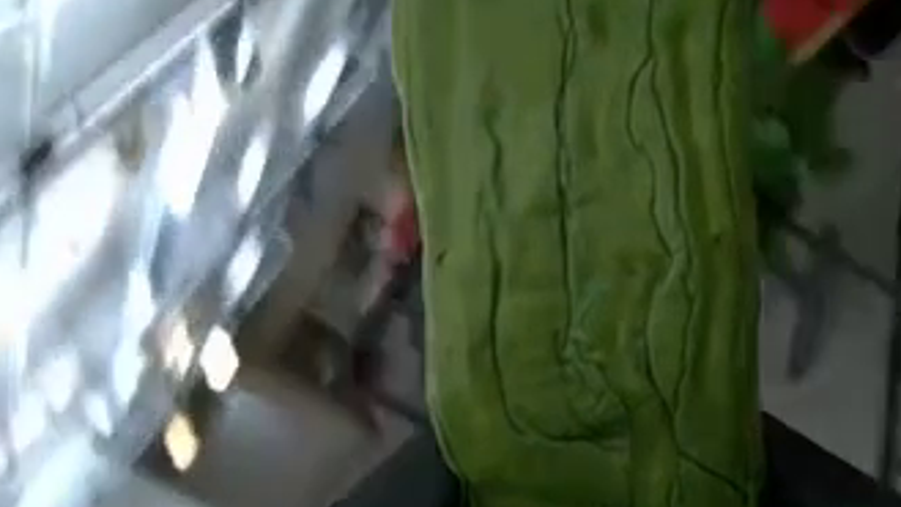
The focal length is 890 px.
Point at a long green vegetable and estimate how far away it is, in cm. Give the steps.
Position in the image: (573, 15)
Edge pixels: (426, 238), (755, 231)
Apparent size = sqrt((755 - 426)^2 + (238 - 231)^2) = 329 px
Physical size ≈ 3.1 cm
Distance from the camera = focal length * physical size / apparent size = 890 * 3.1 / 329 = 8.4 cm
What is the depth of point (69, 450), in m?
4.891
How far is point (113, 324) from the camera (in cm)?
472.6
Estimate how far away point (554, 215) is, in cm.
8.2
